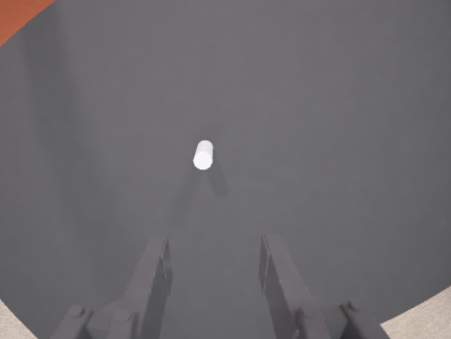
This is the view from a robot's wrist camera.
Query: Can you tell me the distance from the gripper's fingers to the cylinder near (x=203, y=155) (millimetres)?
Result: 155 mm.
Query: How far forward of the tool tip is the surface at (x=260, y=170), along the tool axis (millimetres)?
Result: 205 mm.
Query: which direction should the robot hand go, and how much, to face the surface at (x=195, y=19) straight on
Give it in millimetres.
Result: 19 mm left, 151 mm up.
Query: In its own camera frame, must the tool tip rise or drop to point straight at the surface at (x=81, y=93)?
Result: Up.
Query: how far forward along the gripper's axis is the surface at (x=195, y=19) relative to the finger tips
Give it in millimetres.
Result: 199 mm.
